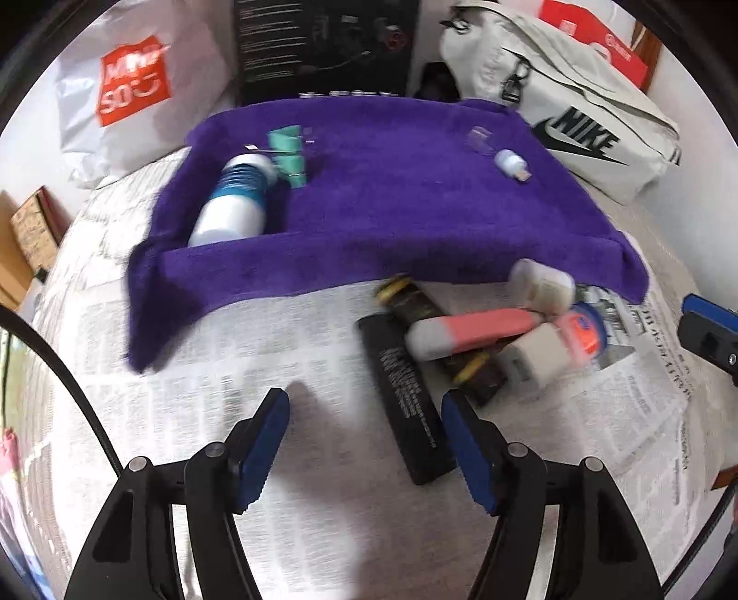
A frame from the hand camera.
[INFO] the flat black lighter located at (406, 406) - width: 1.9 cm
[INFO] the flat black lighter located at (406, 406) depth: 10.8 cm
